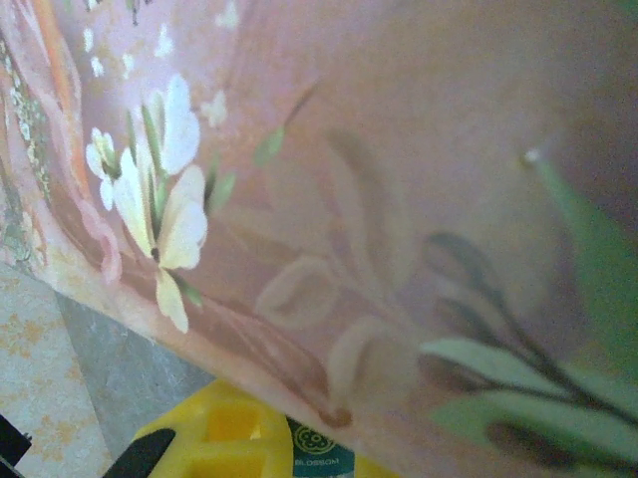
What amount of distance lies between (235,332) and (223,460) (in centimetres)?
1.9

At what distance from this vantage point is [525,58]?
37 millimetres

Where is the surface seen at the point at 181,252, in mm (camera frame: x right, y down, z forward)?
(-25, 3, 68)

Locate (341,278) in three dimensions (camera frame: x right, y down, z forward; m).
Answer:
(0.002, 0.006, 0.051)

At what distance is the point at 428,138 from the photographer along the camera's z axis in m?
0.042

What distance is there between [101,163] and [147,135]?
0.061 ft

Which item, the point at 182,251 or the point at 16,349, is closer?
the point at 182,251

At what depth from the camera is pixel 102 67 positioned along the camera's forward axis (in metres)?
0.071

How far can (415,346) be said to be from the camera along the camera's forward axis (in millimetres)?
47

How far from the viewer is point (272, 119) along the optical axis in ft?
0.172

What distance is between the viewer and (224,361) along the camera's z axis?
6.8 cm

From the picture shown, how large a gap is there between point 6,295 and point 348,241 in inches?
24.66

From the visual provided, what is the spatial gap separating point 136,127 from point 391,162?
0.158 feet

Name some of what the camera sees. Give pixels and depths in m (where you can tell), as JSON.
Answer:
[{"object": "padlock", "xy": [321, 454]}, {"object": "floral box lid", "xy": [379, 199], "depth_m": 0.046}]

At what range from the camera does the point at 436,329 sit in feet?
0.150

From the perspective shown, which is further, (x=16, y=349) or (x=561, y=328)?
(x=16, y=349)

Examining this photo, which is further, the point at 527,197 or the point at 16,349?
the point at 16,349

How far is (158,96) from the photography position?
0.206 ft
